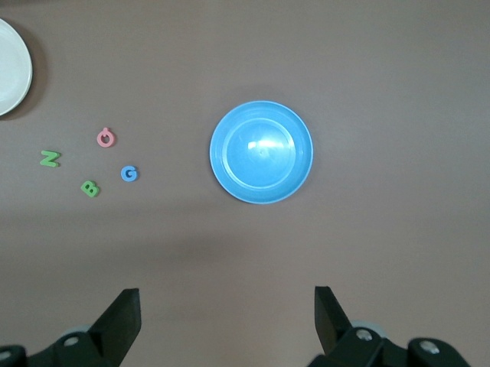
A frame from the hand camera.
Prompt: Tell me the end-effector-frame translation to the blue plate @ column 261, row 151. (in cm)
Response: Right: 4.4 centimeters, up: 7.7 centimeters, forward: 43.4 centimeters

